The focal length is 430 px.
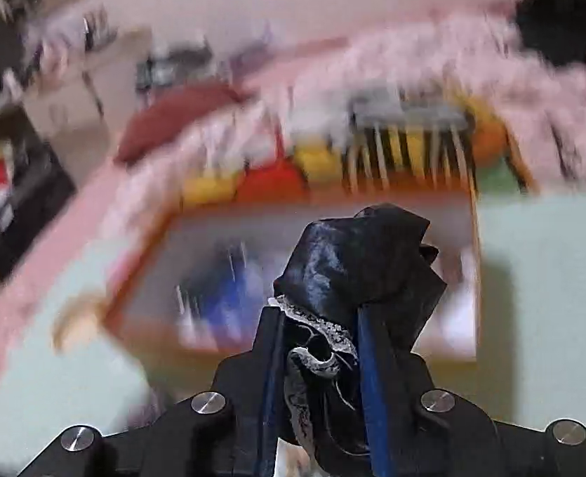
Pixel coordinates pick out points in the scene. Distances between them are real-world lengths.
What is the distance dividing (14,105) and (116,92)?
1.920 feet

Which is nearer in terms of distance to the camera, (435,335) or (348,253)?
(348,253)

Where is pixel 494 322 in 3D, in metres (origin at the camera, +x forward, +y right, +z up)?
(0.248, 0.126, -0.054)

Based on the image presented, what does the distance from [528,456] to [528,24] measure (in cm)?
107.4

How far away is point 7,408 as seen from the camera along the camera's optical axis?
1.023 feet

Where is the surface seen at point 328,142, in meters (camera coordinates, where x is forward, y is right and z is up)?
(0.381, 0.031, 0.085)

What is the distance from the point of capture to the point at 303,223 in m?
0.311

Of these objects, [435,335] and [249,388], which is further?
[435,335]

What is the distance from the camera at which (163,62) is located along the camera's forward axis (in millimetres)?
1453

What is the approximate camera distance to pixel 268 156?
408mm

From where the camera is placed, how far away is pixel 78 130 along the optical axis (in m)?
1.399

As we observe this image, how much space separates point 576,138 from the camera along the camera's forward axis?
502 mm

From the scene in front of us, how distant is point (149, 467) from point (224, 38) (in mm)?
1611

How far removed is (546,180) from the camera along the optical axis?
0.519m

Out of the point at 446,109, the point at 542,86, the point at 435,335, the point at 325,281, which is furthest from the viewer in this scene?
the point at 542,86

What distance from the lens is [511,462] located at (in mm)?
64

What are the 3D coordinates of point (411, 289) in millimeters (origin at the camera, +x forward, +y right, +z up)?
(130, 36, -16)

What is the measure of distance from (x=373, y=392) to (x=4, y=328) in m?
0.815

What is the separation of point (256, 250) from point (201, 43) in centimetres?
135.6

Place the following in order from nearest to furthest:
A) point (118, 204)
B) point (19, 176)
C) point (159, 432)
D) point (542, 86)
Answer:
point (159, 432) → point (542, 86) → point (118, 204) → point (19, 176)

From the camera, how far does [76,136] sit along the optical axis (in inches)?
56.00

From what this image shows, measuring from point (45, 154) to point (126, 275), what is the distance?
1673mm

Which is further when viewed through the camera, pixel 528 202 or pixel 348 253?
pixel 528 202
